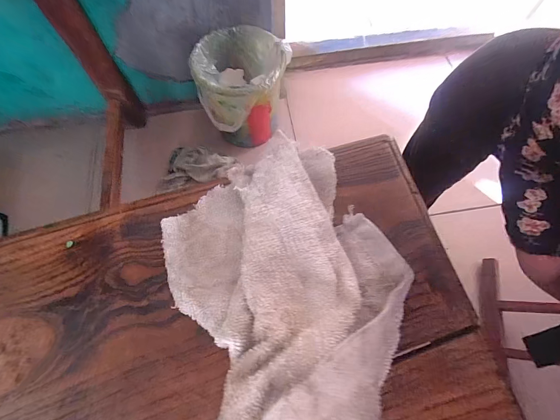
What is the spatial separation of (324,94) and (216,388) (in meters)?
1.16

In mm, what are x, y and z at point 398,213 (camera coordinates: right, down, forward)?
(103, 3, 250)

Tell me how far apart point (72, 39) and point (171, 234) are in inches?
29.38

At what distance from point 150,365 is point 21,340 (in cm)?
9.8

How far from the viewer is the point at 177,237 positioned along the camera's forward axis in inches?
8.87

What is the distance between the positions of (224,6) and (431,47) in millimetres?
805

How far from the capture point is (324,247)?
210 millimetres

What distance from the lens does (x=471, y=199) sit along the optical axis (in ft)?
2.71

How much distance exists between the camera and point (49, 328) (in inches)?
8.38

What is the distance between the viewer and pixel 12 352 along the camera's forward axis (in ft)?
0.68

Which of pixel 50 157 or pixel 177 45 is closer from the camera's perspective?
pixel 177 45

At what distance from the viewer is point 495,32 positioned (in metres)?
1.07

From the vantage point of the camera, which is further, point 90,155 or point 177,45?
point 90,155

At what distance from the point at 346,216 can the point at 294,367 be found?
12.6 centimetres

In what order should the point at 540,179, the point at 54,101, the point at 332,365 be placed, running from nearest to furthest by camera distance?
the point at 332,365 < the point at 540,179 < the point at 54,101

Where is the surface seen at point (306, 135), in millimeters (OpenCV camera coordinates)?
(118, -329, 1268)

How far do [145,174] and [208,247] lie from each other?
858 mm

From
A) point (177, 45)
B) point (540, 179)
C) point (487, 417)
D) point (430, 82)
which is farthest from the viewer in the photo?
point (430, 82)

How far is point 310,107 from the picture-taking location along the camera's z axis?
1.19 metres

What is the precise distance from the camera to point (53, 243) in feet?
0.78

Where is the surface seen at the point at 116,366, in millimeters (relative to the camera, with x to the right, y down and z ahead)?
(-115, 110, 202)

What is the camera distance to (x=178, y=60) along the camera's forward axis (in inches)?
33.69
